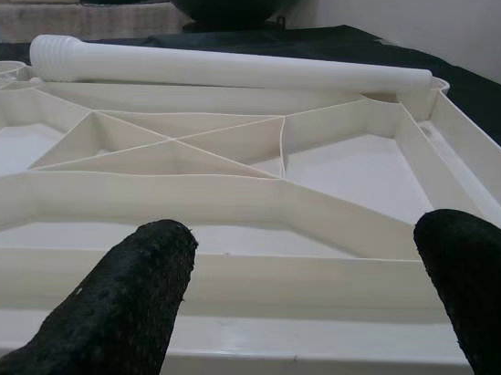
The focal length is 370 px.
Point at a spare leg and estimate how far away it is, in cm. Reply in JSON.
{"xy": [234, 69], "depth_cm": 34.7}
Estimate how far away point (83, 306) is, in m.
0.061
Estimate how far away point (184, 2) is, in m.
0.882
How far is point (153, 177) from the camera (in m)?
0.232
